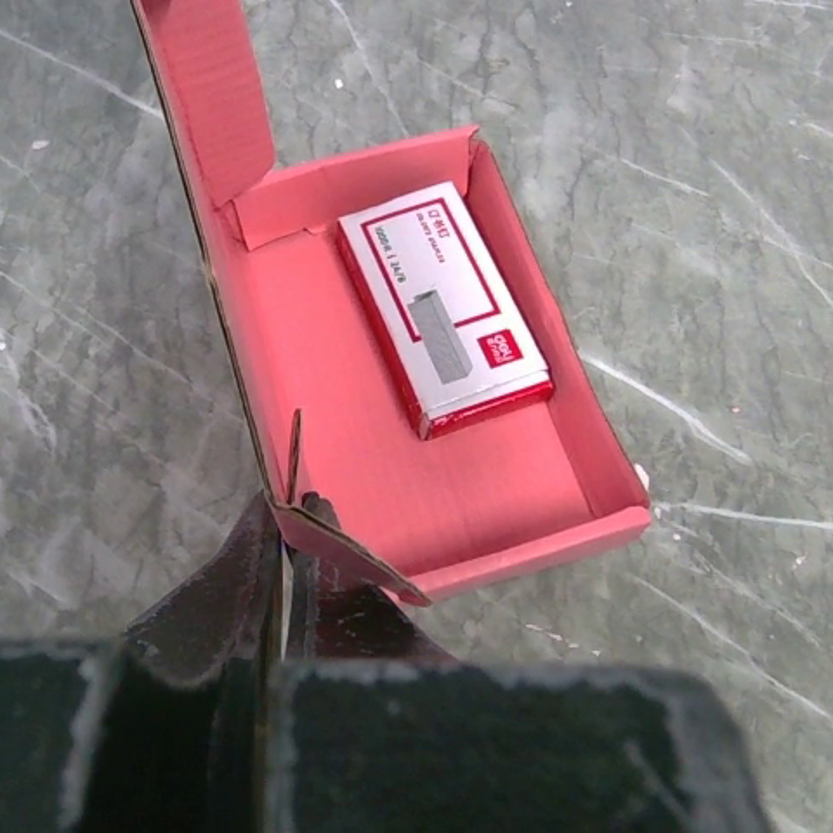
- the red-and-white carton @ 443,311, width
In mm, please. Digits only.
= 39
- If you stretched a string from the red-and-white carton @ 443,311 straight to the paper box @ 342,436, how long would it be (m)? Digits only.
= 0.045
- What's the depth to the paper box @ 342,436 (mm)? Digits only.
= 215
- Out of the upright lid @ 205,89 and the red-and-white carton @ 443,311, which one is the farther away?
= red-and-white carton
